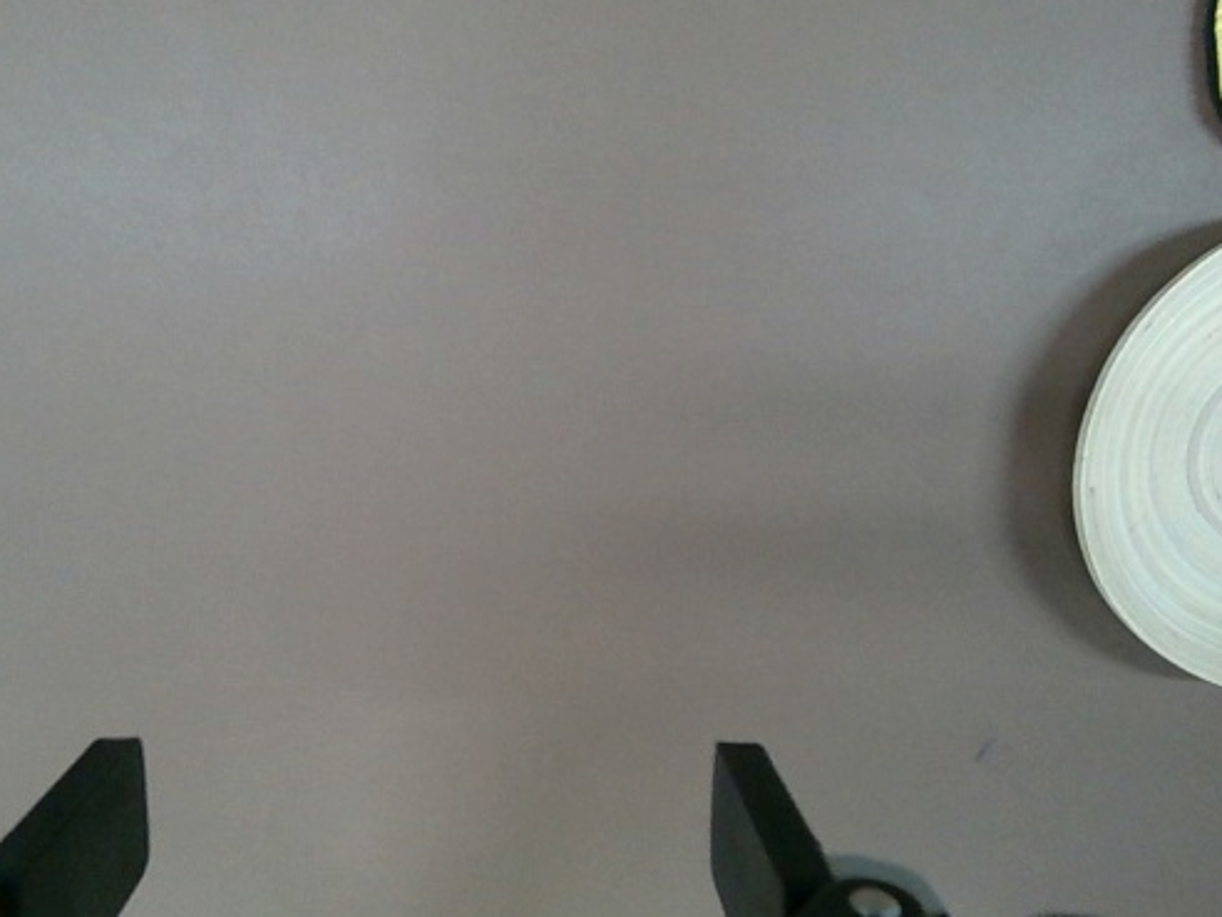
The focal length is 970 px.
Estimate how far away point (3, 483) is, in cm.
64.1
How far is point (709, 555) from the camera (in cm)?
63.6
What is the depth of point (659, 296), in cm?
60.8
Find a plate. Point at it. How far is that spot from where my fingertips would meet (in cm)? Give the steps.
Where the fingertips would meet: at (429, 799), depth ≈ 16.4 cm
Plate: at (1173, 473), depth ≈ 60.3 cm
Forward = object depth − fingertip depth = 60.3 − 16.4 = 43.9 cm
Right of the fingertips ≈ 44.3 cm
Down from the fingertips ≈ -3.8 cm
Straight-line distance = √(forward² + right² + down²) = √(43.9² + 44.3² + (-3.8)²) = 62.5 cm
